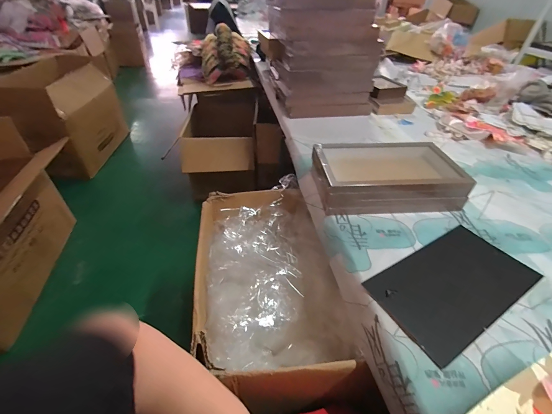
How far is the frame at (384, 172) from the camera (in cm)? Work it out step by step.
Edge pixels: (317, 169), (463, 169)
True size: about 37.8 cm
Apparent size = 463 - 317 = 146 px
Focal length: about 270 px
Depth = focal length * true size / apparent size = 270 * 37.8 / 146 = 69.9 cm
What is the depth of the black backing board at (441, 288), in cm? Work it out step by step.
Edge pixels: (410, 339), (504, 251)
True size: about 24.7 cm
Apparent size = sqrt((504 - 410)^2 + (339 - 251)^2) = 129 px
Depth = focal length * true size / apparent size = 270 * 24.7 / 129 = 51.7 cm
